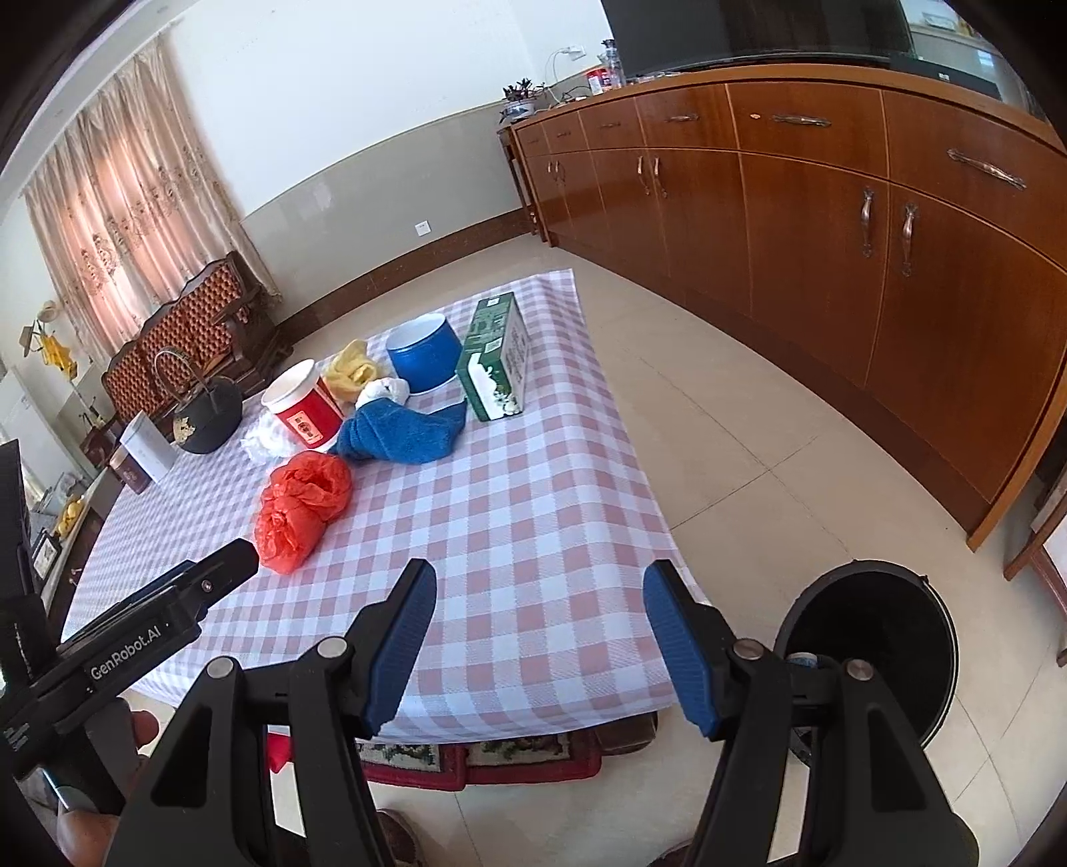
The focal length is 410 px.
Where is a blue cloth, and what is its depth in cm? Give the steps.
Pixel: (383, 429)
Endpoints: (396, 462), (399, 404)
Apparent size = √((399 − 396)² + (462 − 404)²) = 58 px
Real size ≈ 4.6 cm
Depth = focal length × real size / apparent size = 410 × 4.6 / 58 = 32.5 cm
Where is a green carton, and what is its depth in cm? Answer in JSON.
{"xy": [491, 368], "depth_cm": 29.4}
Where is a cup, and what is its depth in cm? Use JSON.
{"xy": [301, 401], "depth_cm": 34.1}
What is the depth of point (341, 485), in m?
0.302
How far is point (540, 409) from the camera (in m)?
0.320
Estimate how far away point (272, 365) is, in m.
2.052
